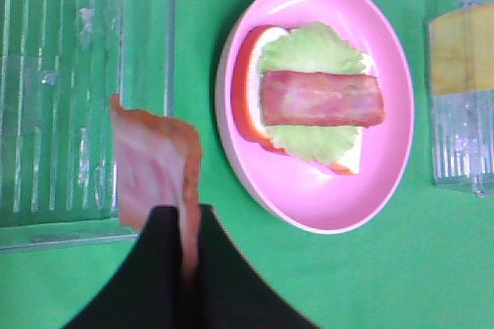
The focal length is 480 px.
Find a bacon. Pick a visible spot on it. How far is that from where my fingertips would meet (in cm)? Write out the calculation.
Where the fingertips would meet: at (178, 239), depth ≈ 12.1 cm
Bacon: at (305, 99), depth ≈ 38.1 cm
Forward = object depth - fingertip depth = 38.1 - 12.1 = 26.0 cm
Right of the fingertips ≈ 10.0 cm
Down from the fingertips ≈ -4.2 cm
Distance = √(forward² + right² + down²) = √(26.0² + 10.0² + (-4.2)²) = 28.2 cm
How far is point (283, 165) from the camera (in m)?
0.397
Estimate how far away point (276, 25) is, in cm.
38.5
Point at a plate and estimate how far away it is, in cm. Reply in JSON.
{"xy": [321, 202], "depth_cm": 41.0}
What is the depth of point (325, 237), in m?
0.422
